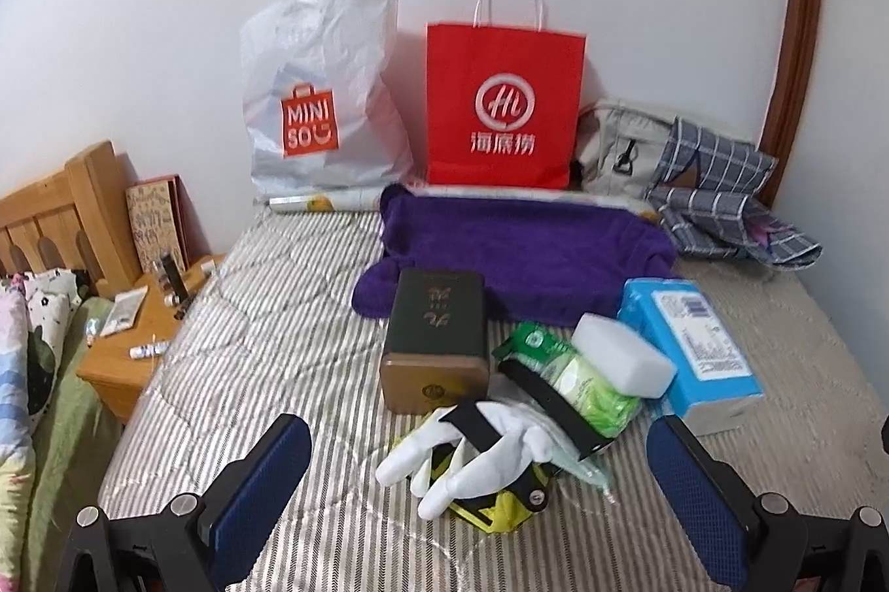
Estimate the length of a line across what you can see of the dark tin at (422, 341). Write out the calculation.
Real size: about 7.8 cm
Edge pixels: (384, 341), (486, 341)
Size in pixels = 486 - 384 = 102 px
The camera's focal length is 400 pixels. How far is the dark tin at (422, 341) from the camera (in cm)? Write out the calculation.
Distance = focal length * real size / size in pixels = 400 * 7.8 / 102 = 30.6 cm
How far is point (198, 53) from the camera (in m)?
0.505
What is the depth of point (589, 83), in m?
0.627
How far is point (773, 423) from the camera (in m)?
0.321
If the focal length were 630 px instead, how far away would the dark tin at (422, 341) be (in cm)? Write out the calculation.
Distance = focal length * real size / size in pixels = 630 * 7.8 / 102 = 48.2 cm
